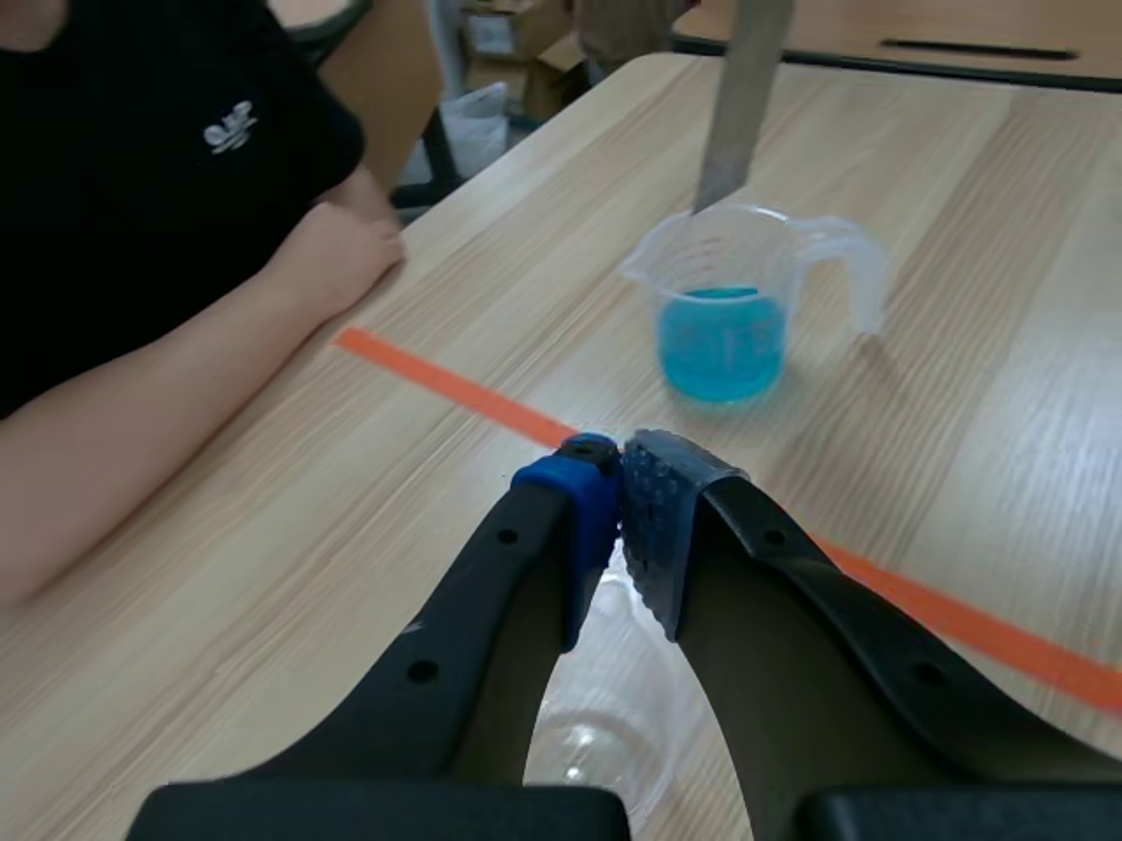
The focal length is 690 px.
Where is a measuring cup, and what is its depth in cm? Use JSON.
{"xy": [723, 270], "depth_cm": 43.1}
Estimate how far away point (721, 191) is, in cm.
34.7
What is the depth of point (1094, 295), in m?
0.426
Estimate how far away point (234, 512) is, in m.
0.422
